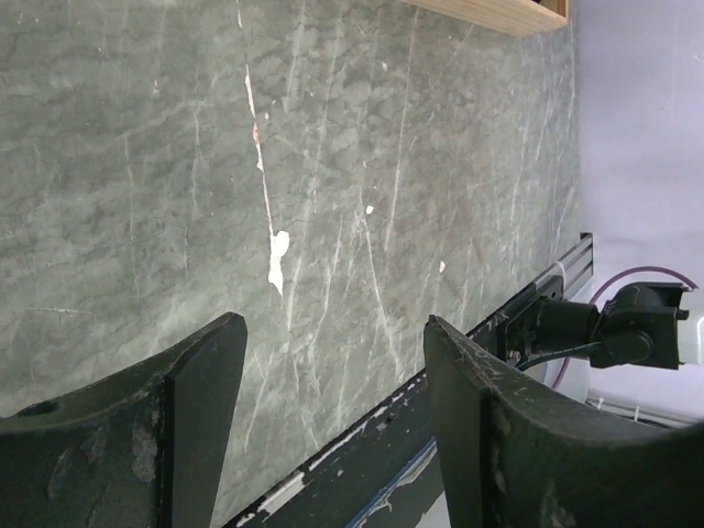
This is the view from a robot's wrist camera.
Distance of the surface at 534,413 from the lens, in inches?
2.9 in
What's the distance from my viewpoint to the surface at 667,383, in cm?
74.2 cm
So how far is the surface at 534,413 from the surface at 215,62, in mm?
202 mm
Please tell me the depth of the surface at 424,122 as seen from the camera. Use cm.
35.3 cm
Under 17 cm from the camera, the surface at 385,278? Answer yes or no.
No
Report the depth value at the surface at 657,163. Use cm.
68.0 cm
